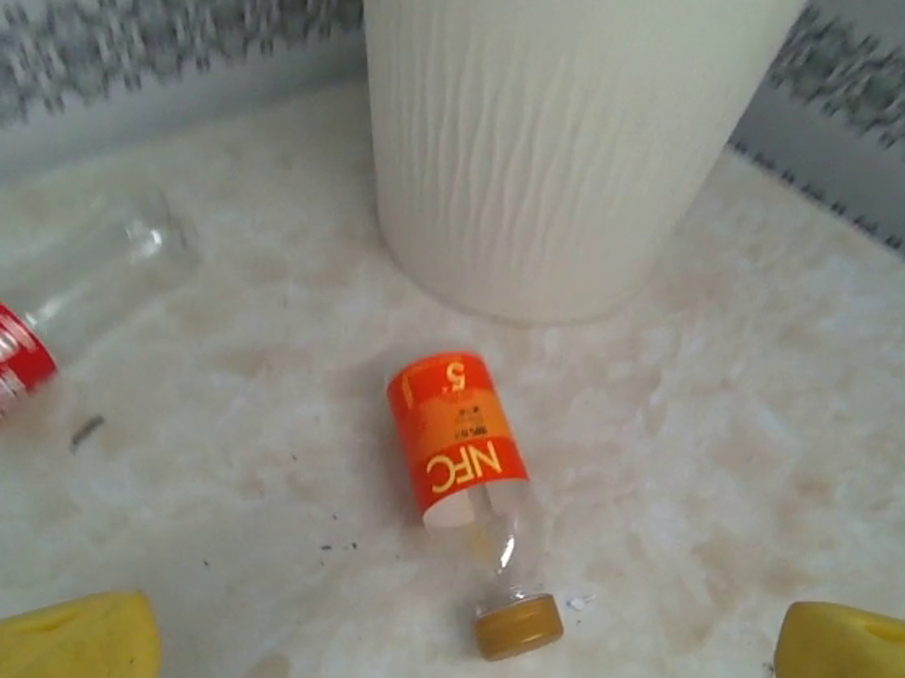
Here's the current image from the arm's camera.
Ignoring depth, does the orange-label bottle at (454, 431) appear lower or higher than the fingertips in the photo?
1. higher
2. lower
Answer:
1
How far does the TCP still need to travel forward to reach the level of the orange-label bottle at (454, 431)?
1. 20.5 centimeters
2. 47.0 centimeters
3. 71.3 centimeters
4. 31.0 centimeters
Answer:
1
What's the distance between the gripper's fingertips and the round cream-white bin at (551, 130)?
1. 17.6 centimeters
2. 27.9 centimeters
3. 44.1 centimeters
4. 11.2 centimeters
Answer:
2
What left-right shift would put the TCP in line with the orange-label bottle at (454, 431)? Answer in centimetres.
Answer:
left by 0.7 centimeters
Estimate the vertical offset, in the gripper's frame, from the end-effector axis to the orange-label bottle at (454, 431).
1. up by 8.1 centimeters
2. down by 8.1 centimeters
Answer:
2
